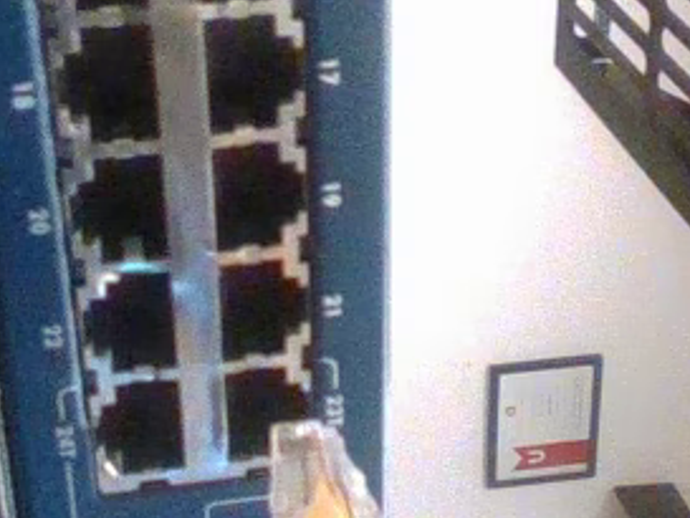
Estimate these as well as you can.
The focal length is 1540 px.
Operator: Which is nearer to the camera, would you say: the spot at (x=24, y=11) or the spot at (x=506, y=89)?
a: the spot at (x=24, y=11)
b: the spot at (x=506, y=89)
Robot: a: the spot at (x=24, y=11)
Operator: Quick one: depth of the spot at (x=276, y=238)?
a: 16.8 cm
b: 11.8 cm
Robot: a: 16.8 cm
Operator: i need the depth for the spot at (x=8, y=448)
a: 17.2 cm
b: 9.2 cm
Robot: a: 17.2 cm
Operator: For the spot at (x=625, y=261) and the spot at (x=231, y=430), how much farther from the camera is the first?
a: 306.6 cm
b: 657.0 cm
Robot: a: 306.6 cm
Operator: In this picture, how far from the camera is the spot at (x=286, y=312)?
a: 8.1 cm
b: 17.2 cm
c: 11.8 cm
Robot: b: 17.2 cm
